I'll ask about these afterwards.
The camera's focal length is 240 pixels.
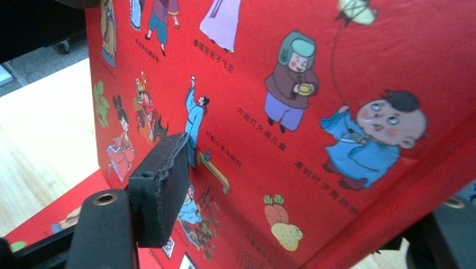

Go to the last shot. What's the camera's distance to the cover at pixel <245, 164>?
About 3.1 inches
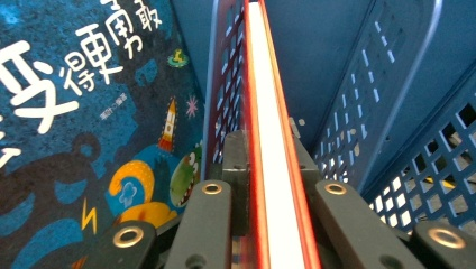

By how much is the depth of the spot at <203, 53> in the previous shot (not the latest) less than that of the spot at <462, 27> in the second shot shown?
3.1 inches
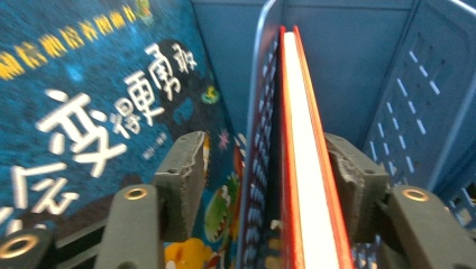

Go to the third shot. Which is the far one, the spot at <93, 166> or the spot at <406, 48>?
The spot at <406, 48>
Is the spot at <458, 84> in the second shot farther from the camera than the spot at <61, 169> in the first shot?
No
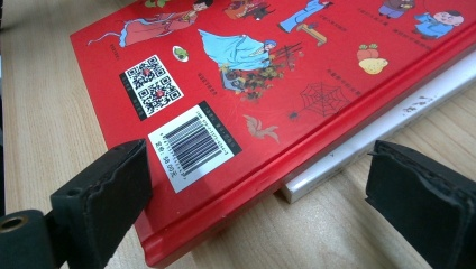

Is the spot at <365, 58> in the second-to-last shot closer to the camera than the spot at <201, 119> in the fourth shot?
No
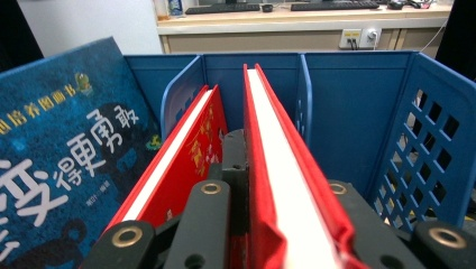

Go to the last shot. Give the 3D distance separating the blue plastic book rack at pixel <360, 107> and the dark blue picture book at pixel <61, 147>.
About 8.8 inches
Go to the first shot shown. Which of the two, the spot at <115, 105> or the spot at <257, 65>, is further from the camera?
The spot at <115, 105>
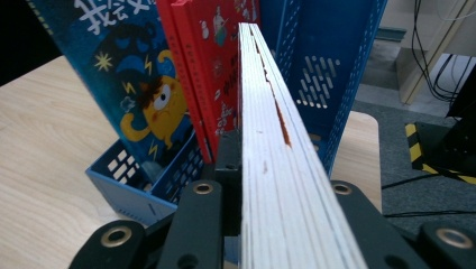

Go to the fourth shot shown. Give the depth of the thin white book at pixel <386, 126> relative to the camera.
About 4.7 inches
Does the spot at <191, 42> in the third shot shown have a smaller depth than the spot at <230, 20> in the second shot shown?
No
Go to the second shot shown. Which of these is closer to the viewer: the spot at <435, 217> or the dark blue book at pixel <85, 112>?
The dark blue book at pixel <85, 112>
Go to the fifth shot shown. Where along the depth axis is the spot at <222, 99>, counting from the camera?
About 8.7 inches
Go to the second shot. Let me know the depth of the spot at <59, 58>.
About 4.3 inches
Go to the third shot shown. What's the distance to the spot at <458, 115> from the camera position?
About 3.7 inches
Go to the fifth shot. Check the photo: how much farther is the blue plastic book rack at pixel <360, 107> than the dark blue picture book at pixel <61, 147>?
About 2.1 inches
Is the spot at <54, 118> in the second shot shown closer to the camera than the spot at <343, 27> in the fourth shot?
Yes
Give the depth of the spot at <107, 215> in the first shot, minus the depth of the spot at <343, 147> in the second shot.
-4.1 inches
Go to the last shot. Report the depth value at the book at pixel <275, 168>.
About 2.8 inches
